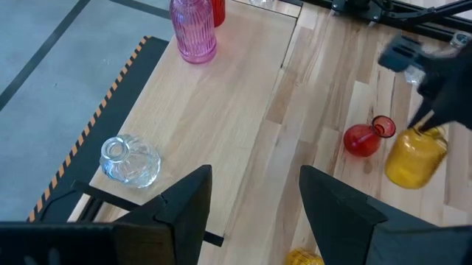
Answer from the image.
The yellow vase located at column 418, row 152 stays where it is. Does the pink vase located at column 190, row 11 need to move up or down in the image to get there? Down
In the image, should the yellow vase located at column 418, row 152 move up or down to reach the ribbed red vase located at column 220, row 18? Up
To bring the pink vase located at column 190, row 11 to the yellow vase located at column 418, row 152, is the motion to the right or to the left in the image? Right
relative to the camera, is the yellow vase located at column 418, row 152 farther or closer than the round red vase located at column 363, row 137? Closer
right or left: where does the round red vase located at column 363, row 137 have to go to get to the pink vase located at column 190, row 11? Left
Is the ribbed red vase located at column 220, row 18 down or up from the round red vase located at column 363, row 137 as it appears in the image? Up
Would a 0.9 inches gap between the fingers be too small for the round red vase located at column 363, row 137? Yes
